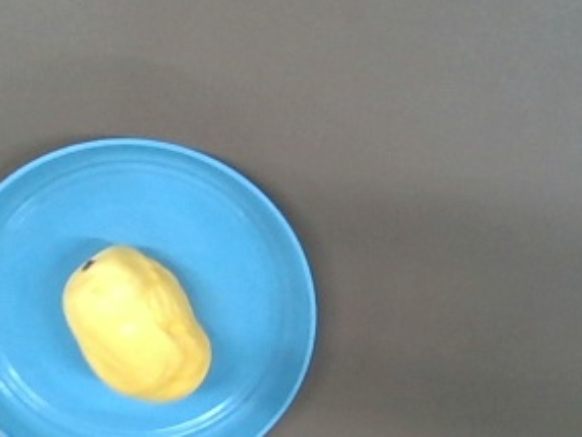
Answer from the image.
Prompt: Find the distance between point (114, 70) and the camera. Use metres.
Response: Maybe 0.401 m.

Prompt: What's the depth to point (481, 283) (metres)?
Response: 0.451 m, roughly.

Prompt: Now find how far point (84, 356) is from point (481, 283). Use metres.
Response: Estimated: 0.222 m.

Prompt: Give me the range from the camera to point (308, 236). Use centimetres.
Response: Point (308, 236) sits about 43.3 cm away.

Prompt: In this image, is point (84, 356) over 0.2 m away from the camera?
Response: Yes.

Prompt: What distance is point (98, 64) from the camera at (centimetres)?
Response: The depth is 40.0 cm.

